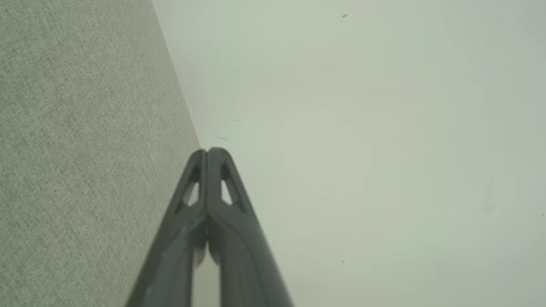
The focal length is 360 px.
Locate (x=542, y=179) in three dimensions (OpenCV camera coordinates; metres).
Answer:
(0.419, 0.041, 0.630)

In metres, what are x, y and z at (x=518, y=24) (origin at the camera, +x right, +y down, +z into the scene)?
(0.317, -0.170, 0.516)

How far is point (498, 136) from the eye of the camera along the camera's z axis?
59.5cm

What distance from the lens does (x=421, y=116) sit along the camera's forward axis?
0.573 meters

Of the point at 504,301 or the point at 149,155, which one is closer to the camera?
the point at 149,155

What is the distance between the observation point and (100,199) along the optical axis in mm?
235

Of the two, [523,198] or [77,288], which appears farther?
[523,198]

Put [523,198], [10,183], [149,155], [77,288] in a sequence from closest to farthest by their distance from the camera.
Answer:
[10,183]
[77,288]
[149,155]
[523,198]

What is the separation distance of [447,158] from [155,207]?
1.566 feet

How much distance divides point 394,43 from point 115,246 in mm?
447

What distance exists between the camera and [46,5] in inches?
8.29

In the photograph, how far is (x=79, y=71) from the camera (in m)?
0.238

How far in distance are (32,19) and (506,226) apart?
0.748 m

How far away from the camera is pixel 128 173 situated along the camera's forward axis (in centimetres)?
28.5

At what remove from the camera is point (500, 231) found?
676 mm

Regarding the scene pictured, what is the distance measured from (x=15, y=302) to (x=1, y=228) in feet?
0.126

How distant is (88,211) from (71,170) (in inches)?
1.21

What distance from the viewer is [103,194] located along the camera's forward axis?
0.240m

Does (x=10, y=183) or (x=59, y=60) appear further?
(x=59, y=60)

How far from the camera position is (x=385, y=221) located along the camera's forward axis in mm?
659

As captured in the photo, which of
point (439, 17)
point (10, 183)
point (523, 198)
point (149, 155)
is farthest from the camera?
point (523, 198)

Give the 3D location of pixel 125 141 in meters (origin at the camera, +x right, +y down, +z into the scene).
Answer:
(-0.128, -0.010, 0.292)

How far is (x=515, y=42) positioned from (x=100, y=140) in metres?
0.547
